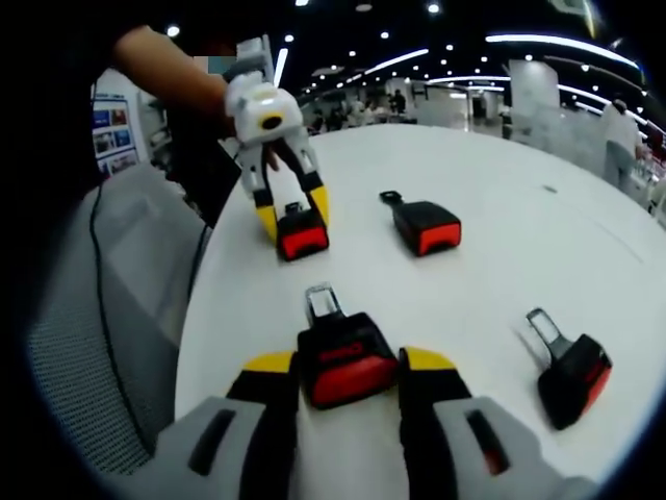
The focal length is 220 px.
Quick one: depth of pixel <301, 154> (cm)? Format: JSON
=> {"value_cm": 24.2}
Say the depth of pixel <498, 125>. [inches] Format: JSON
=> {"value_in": 132.4}
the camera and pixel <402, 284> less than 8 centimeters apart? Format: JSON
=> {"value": false}
